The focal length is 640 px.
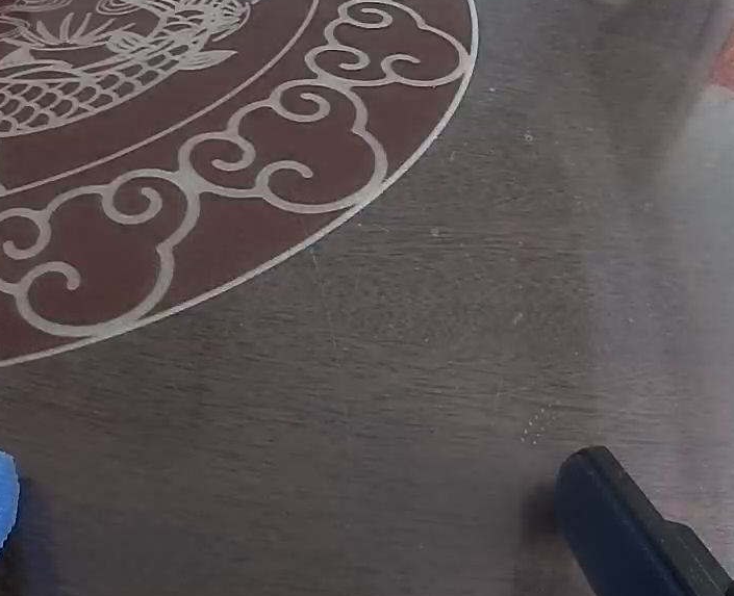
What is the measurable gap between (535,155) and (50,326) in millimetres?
138

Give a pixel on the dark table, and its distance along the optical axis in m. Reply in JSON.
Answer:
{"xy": [584, 219], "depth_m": 0.167}

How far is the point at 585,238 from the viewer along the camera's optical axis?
0.16 meters

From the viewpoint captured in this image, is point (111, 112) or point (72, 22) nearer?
point (111, 112)

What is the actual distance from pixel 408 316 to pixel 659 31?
7.23 inches

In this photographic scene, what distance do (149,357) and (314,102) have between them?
0.09 metres

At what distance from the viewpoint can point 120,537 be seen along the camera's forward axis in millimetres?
111

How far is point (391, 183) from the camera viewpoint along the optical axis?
167 millimetres

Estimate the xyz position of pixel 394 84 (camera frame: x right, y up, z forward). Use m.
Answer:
(0.009, 0.065, 0.190)

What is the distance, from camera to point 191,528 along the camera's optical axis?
0.372 feet

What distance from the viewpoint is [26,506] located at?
11.0 centimetres

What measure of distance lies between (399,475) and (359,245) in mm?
57

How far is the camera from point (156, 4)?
208 millimetres

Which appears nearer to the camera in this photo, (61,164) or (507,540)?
(507,540)

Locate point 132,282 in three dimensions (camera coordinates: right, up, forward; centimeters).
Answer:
(-5.4, 0.3, 14.2)

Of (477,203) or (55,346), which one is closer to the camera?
(55,346)

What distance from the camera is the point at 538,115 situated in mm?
190

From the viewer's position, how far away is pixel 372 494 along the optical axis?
0.399 ft
